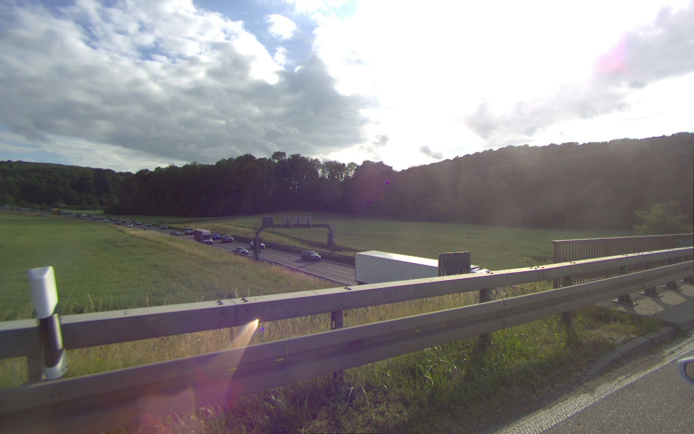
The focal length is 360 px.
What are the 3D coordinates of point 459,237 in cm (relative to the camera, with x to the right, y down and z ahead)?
(2295, 357, 7441)

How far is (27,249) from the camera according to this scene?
166 ft

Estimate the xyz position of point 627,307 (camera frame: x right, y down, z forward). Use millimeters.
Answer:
(4408, 1339, 5641)

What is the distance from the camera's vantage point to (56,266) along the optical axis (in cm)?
3686

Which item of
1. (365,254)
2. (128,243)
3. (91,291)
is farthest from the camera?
(128,243)

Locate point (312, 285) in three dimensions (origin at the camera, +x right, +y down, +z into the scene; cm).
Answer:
(-337, 578, 3265)

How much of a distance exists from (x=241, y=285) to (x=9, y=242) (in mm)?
55363

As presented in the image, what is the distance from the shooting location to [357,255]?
3797 cm

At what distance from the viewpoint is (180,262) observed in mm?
40465

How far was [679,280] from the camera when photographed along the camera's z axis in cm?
771

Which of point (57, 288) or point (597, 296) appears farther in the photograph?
point (57, 288)

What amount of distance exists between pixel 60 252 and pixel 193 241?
20797 mm

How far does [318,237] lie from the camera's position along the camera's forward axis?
243 ft

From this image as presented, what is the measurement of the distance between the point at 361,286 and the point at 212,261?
75.5ft

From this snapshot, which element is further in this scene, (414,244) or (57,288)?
(414,244)

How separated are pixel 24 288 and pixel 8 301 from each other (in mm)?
5009

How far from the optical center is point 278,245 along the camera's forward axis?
72.3m

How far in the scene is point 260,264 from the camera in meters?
39.7

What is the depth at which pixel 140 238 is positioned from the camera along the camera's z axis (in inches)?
2568

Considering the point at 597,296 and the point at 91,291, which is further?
the point at 91,291

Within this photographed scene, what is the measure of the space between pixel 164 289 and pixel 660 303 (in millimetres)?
28875

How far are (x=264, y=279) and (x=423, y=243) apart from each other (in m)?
39.6

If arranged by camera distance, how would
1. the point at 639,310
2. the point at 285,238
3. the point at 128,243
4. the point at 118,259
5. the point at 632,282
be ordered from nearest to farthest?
the point at 639,310, the point at 632,282, the point at 118,259, the point at 128,243, the point at 285,238
